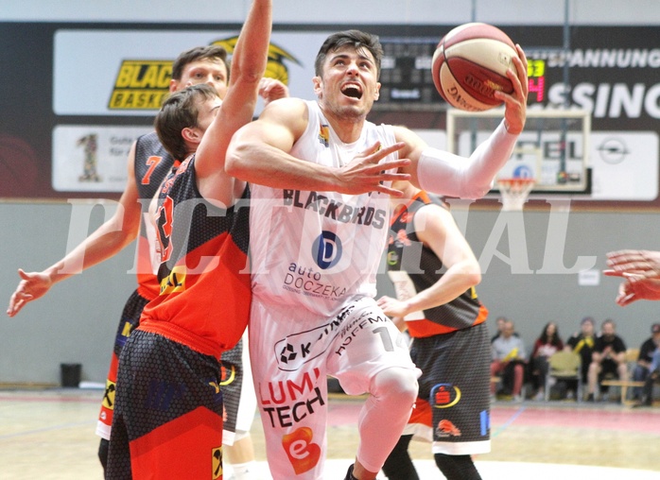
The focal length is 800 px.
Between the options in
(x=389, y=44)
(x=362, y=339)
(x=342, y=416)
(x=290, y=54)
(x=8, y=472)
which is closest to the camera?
(x=362, y=339)

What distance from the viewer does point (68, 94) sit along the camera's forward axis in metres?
16.9

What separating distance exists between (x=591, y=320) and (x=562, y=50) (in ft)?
16.5

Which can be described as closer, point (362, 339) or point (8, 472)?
point (362, 339)

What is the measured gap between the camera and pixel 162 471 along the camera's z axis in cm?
302

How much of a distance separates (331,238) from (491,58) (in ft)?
3.51

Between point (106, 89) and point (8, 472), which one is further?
point (106, 89)

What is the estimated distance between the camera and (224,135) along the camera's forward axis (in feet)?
10.5

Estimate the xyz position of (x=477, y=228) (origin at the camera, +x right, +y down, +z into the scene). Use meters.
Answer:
(3.00, -0.24, 16.27)

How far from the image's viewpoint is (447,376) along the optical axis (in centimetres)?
446

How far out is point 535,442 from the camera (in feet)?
30.7

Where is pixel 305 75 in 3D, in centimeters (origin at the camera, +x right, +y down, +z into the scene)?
(-50, -342, 1664)

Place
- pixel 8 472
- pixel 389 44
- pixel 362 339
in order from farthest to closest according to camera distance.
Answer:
1. pixel 389 44
2. pixel 8 472
3. pixel 362 339

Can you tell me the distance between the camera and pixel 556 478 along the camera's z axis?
625 centimetres

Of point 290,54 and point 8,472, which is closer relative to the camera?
point 8,472

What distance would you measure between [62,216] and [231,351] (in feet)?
44.7

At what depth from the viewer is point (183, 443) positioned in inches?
120

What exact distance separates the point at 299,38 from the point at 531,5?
4.80 meters

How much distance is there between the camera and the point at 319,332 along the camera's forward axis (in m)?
3.50

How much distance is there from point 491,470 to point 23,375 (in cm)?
1284

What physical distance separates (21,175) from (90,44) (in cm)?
312

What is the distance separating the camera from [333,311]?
3549 mm

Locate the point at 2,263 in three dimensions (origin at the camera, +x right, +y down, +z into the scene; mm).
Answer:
(-6873, 486, 16828)
